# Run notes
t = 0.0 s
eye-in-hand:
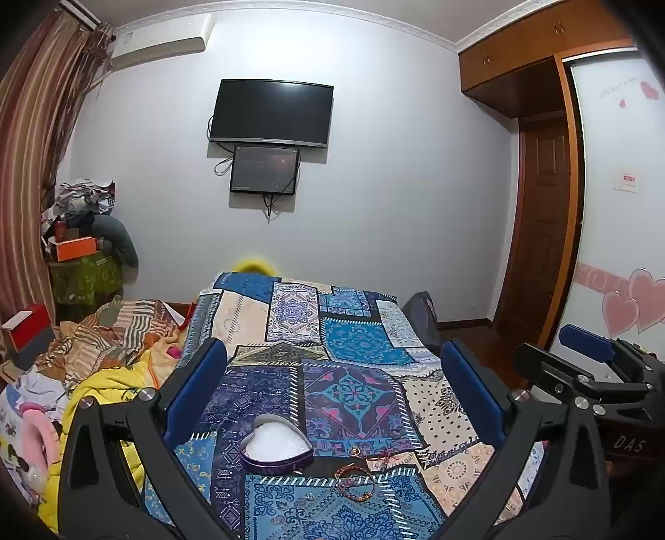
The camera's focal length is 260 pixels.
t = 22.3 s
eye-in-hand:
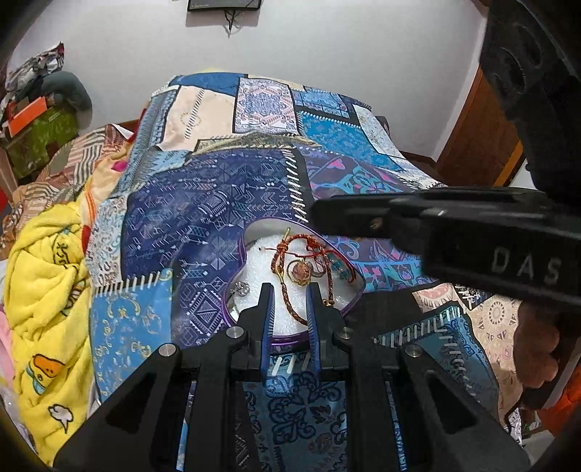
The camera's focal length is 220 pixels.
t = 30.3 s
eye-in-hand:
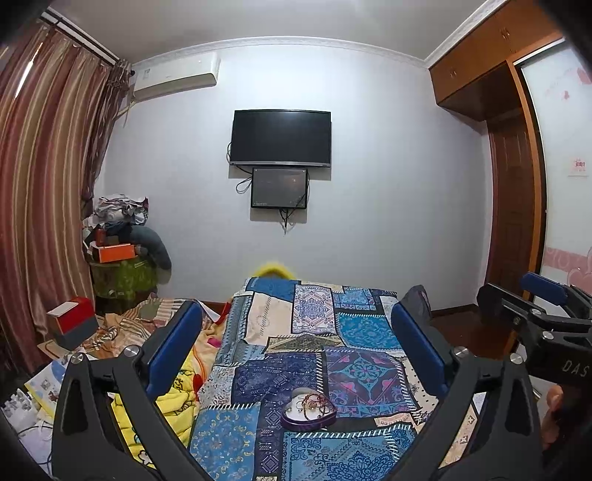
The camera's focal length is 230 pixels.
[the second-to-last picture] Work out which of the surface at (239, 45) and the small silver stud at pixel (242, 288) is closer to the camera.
the small silver stud at pixel (242, 288)
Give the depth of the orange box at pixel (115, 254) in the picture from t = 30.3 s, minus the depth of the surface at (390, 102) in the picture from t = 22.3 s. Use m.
-0.23 m
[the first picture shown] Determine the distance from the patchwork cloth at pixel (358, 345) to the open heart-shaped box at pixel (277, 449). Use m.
0.50 m
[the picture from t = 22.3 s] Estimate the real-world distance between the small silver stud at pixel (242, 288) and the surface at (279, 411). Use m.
0.09 m
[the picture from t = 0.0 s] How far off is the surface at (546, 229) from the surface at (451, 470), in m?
2.00 m
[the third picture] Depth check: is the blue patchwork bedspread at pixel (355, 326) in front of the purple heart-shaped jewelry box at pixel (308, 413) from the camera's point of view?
no
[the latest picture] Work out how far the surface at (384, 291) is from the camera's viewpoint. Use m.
1.02 m
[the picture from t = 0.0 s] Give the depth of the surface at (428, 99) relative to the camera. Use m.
1.51 m
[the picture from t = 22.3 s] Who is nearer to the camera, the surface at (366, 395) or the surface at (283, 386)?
the surface at (366, 395)
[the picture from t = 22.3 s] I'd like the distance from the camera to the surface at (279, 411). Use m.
0.11 m
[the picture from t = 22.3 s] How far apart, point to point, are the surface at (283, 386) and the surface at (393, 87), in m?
1.85 m
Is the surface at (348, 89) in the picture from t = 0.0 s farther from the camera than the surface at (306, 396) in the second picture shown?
yes
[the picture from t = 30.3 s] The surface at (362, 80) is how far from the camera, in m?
1.53 m
